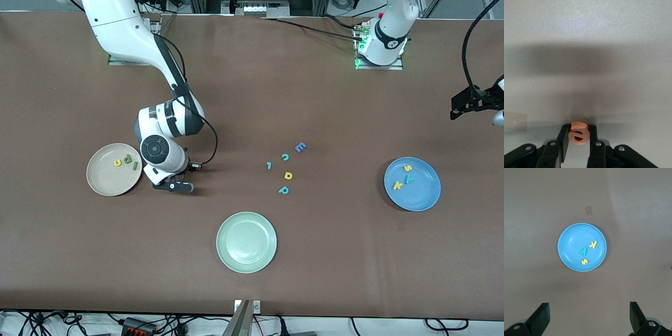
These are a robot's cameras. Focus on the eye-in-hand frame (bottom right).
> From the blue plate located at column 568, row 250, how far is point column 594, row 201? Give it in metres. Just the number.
0.228
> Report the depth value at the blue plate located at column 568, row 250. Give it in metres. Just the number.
0.580
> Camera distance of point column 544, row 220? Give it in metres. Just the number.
0.575
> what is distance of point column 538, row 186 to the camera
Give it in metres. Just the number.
0.558
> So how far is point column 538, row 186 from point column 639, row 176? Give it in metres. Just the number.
0.401
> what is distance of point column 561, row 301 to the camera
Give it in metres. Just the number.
0.617
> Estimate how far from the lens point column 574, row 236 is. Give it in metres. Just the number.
0.569
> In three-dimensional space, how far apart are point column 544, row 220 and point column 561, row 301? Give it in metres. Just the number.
0.361
